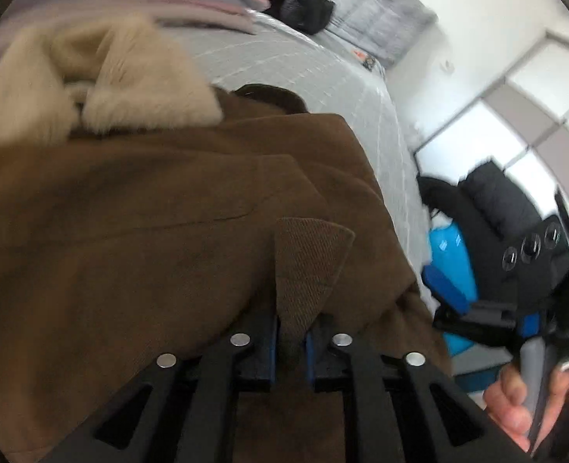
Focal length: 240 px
more remote of the spot at pixel (438,158) and the spot at pixel (476,146): the spot at pixel (438,158)
the spot at pixel (158,246) z distance from camera: 12.5 centimeters
extra depth of the spot at pixel (426,155) over the spot at pixel (182,191): 149.1 centimeters
the spot at pixel (321,432) / the spot at pixel (158,246) distance: 15.0 centimeters
farther from lens, the spot at pixel (321,432) or the spot at pixel (258,50): the spot at pixel (258,50)
distance between the spot at pixel (438,158) and the spot at pixel (182,191): 191.5 centimeters
